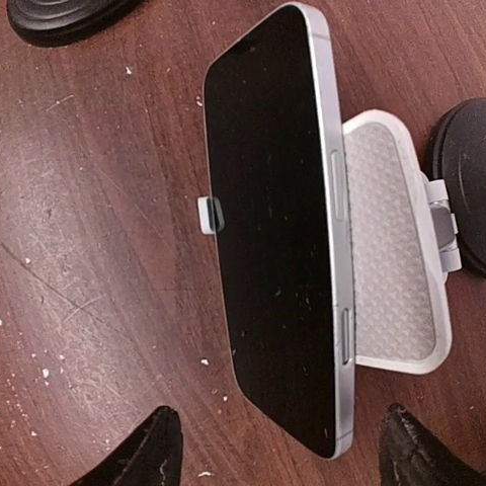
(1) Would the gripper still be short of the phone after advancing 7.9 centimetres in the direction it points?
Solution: no
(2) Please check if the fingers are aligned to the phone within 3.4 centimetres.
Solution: no
